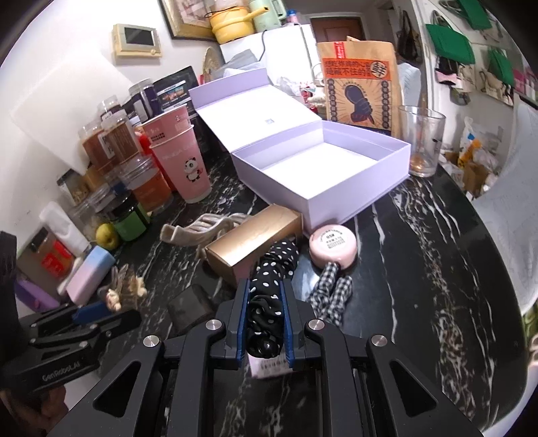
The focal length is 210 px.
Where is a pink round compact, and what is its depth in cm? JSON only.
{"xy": [335, 247], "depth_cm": 19.4}
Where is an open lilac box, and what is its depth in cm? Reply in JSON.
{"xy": [323, 175], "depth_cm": 33.0}
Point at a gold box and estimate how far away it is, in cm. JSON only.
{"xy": [252, 240], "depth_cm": 19.6}
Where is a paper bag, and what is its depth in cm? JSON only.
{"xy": [361, 87], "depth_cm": 29.6}
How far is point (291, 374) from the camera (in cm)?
13.7
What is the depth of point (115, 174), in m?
0.331
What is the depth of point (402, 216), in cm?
22.5
